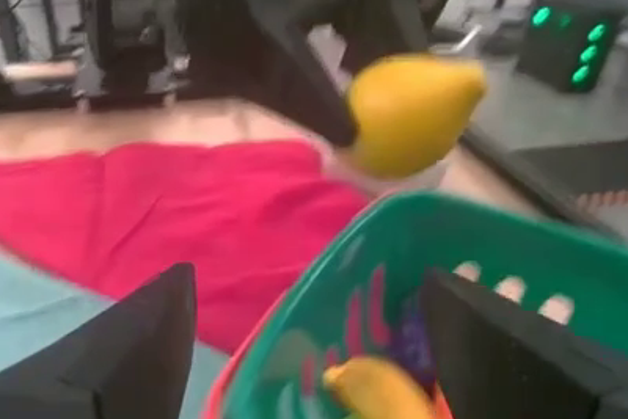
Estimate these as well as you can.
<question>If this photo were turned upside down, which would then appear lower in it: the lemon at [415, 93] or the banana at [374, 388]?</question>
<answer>the lemon</answer>
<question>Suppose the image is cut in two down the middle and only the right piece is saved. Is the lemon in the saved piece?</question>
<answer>yes</answer>
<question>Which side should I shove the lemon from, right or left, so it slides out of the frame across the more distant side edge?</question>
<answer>right</answer>
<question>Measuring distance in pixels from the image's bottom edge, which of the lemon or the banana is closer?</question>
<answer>the banana</answer>
